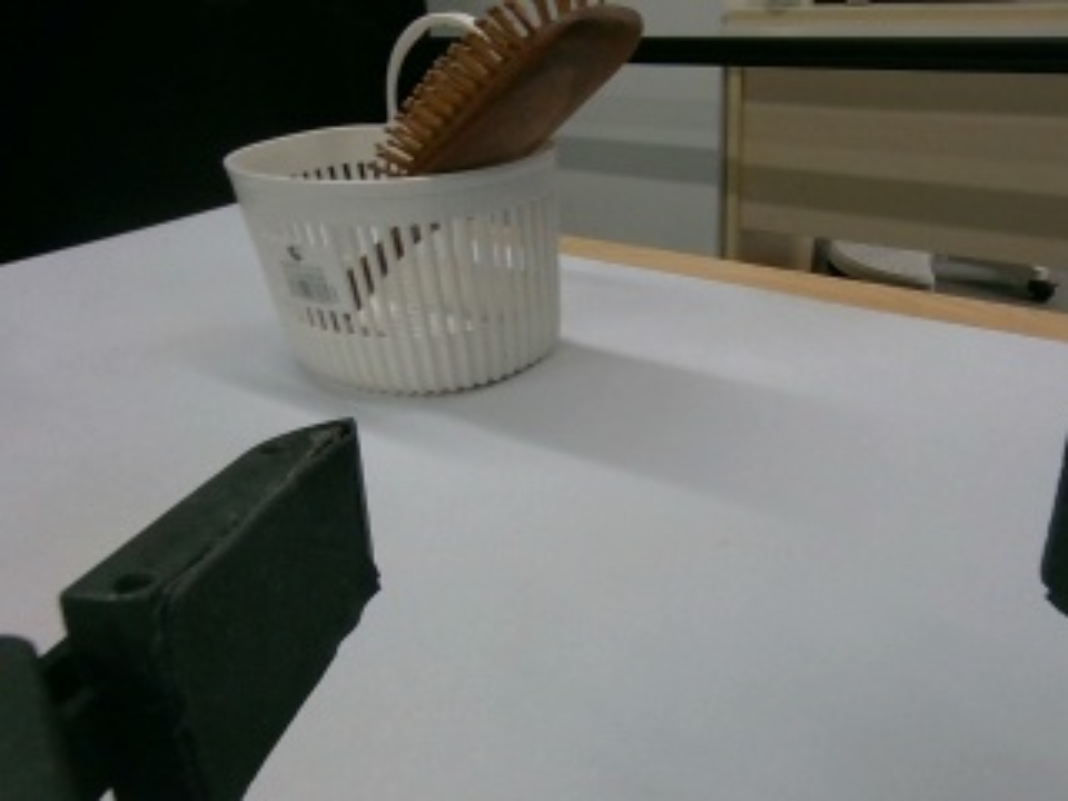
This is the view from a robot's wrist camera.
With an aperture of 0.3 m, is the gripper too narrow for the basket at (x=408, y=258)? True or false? false
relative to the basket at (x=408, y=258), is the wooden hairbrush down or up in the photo up
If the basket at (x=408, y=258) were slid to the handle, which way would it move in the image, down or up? up
